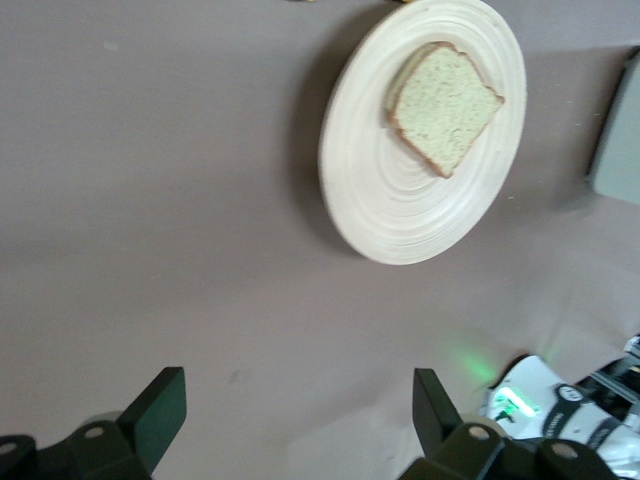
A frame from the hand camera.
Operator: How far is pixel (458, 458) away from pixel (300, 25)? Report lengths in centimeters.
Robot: 36.9 cm
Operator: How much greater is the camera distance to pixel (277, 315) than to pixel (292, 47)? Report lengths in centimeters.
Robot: 12.2 cm
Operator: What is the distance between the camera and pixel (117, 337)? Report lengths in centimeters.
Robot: 38.9 cm
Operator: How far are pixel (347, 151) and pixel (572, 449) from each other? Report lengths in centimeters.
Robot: 34.8 cm
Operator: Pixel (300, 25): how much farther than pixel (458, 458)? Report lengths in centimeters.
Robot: 26.1 cm
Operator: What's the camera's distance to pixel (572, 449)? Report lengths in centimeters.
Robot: 9.4 cm
